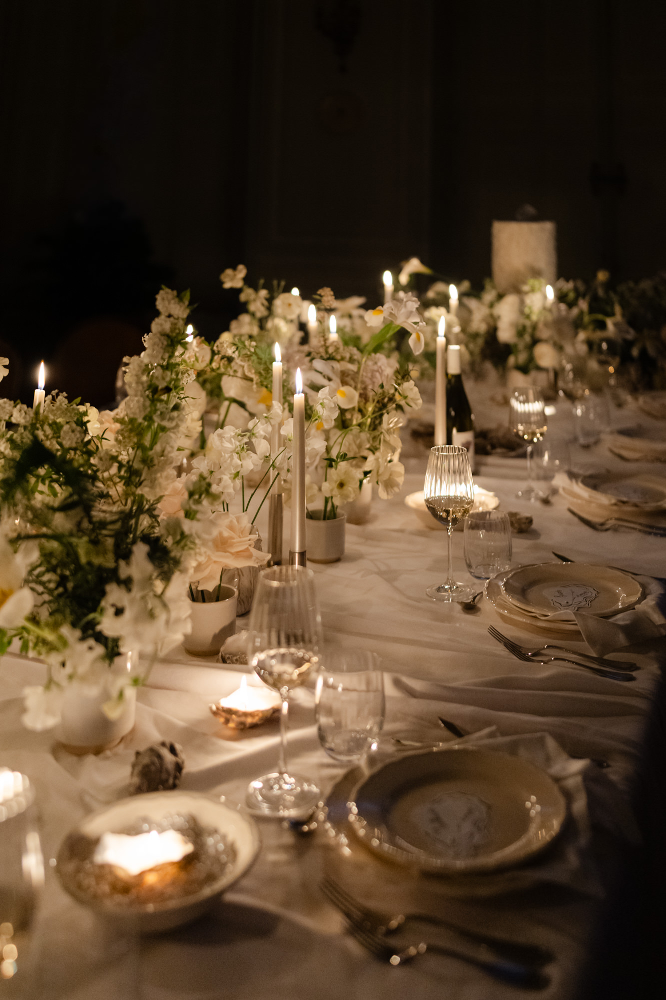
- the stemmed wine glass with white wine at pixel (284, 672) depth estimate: 132 cm
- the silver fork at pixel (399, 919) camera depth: 116 cm
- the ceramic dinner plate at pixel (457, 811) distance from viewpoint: 129 cm
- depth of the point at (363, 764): 133 cm
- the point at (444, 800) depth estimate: 130 cm
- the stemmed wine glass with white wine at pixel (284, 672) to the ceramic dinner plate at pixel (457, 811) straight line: 21 cm
